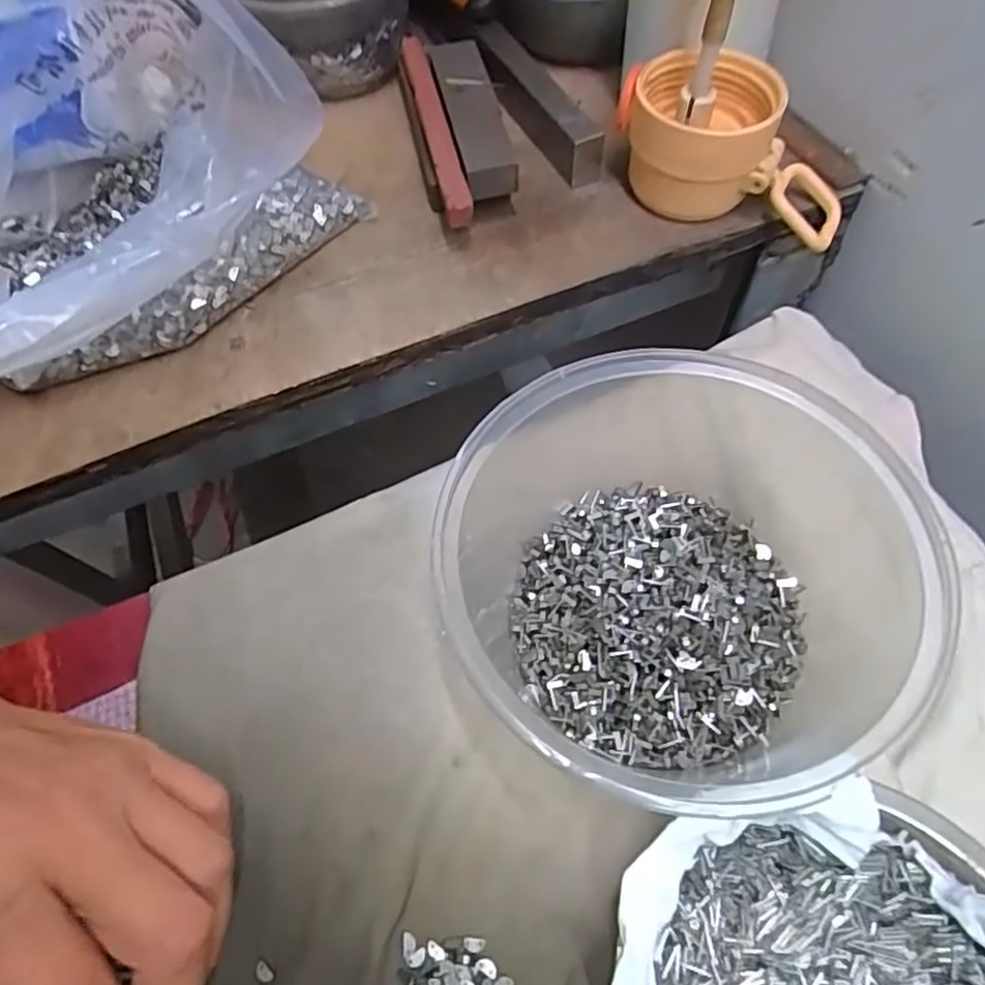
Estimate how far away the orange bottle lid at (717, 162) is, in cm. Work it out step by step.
Endpoints: (630, 187), (831, 188)
Real size: about 9.2 cm
Size in the image = sqrt((831 - 630)^2 + (188 - 187)^2) = 201 px
Focal length: about 680 px
Distance = focal length * real size / size in the image = 680 * 9.2 / 201 = 31.1 cm
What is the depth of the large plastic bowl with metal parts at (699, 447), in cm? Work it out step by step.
Endpoints: (434, 590), (961, 590)
Real size: about 16.8 cm
Size in the image = 961 - 434 = 527 px
Distance = focal length * real size / size in the image = 680 * 16.8 / 527 = 21.7 cm
